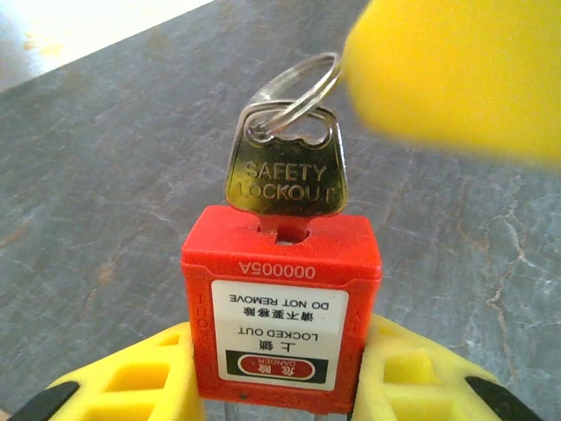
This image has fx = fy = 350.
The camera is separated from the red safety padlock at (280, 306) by 2.7 in.
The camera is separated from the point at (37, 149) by 14.2 in.
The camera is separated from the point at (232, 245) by 2.7 in.
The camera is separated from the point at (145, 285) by 10.0 in.
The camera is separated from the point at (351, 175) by 12.1 in.
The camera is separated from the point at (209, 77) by 16.7 in.
